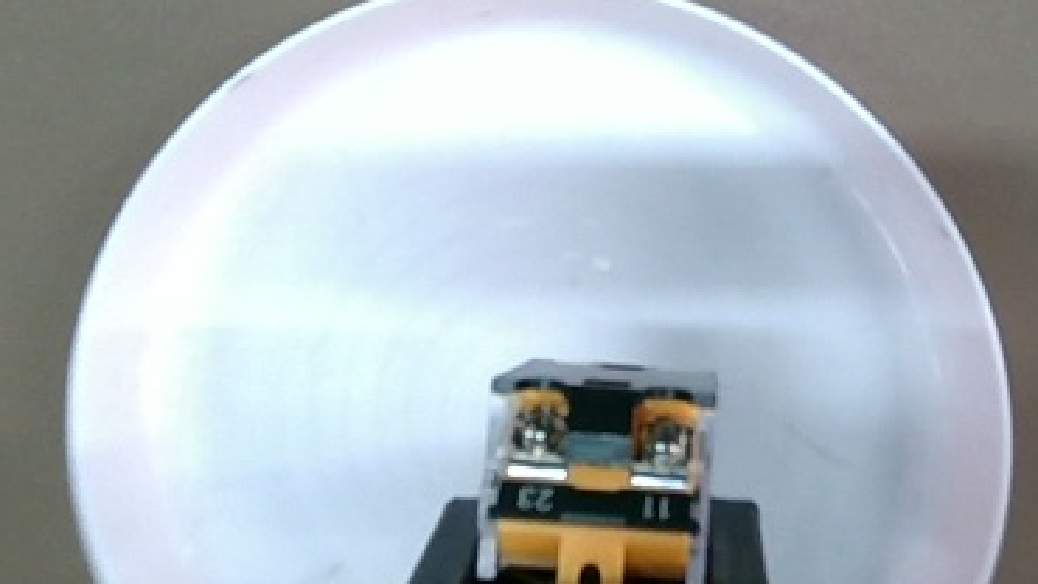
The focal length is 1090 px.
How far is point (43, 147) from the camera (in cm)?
22.9
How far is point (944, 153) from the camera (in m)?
0.221
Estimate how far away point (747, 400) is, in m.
0.222
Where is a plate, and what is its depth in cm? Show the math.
Location: (481, 175)
Edge pixels: (76, 331), (993, 327)
Size in the image = sqrt((993 - 76)^2 + (331 - 327)^2) = 917 px
Physical size ≈ 18.1 cm
Depth = focal length * physical size / size in the image = 1090 * 18.1 / 917 = 21.5 cm
